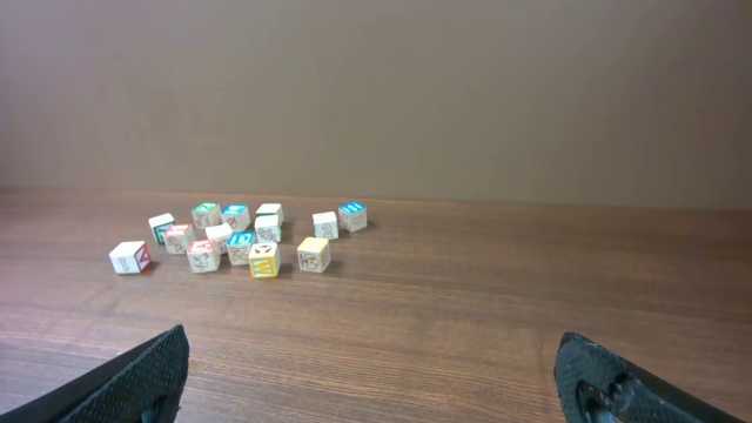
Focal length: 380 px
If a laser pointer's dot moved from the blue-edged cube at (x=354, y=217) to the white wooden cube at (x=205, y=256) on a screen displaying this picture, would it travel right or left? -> left
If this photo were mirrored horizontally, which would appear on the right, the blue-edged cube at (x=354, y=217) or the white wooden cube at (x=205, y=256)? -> the white wooden cube
